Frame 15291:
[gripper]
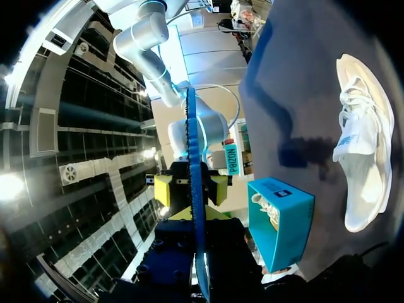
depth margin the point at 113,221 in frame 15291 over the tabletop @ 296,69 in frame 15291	3.62 meters
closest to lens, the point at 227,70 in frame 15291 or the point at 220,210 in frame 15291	the point at 227,70 in frame 15291
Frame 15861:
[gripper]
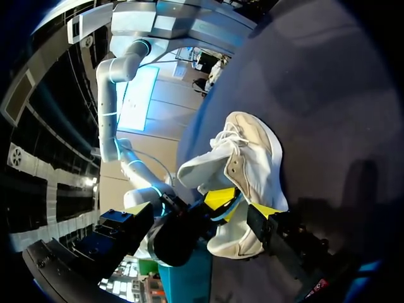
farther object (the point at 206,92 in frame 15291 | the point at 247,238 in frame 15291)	the point at 247,238 in frame 15291
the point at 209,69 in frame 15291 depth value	1.94 meters
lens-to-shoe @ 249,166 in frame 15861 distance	0.18 meters
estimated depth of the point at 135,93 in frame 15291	5.91 meters
